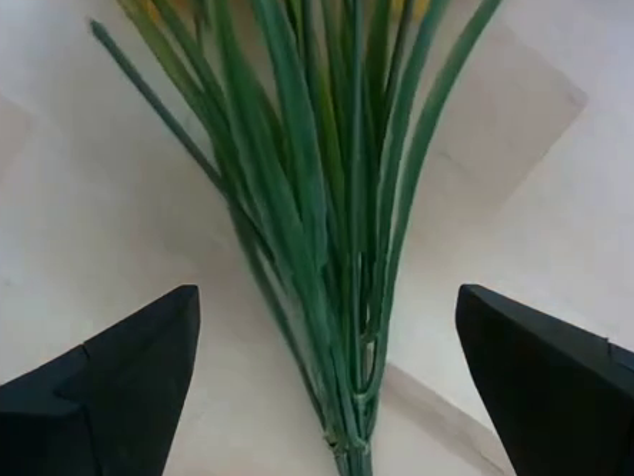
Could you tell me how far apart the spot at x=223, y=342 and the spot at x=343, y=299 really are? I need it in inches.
approx. 1.6 in
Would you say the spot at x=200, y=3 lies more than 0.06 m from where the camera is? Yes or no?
yes
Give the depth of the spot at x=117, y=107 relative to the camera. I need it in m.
approx. 0.120 m
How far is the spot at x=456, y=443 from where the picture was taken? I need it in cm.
approx. 15.4 cm
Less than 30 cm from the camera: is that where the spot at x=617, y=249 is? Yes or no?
yes
